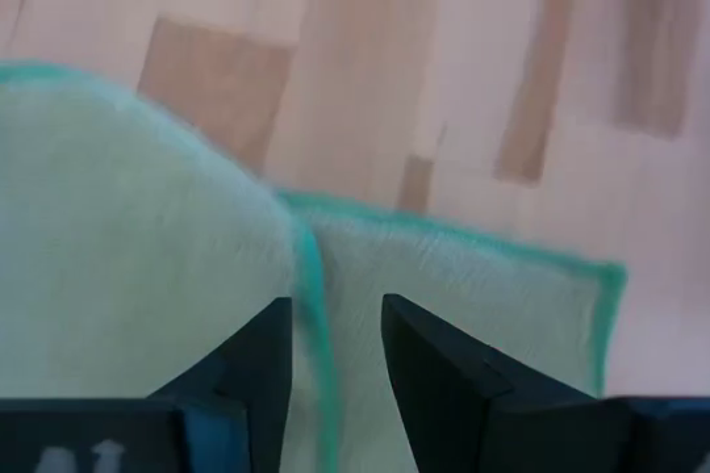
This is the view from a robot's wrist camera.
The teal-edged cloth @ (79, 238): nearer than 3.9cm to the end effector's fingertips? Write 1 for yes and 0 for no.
0
